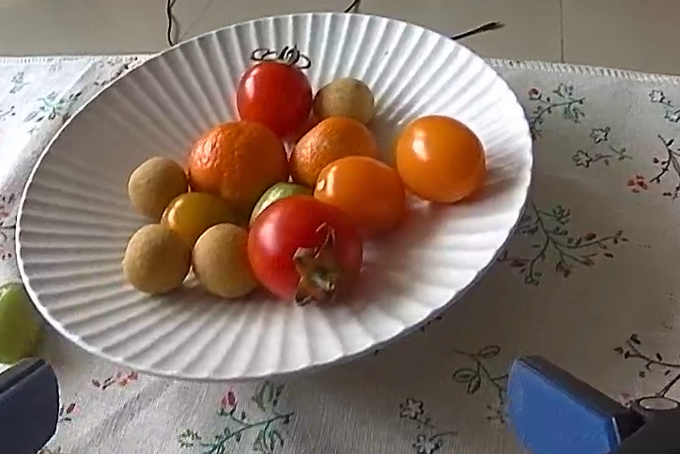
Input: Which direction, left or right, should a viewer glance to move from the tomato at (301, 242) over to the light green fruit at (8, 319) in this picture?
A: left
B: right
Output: A
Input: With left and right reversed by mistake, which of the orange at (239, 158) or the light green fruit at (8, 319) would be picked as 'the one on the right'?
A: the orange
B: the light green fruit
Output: B
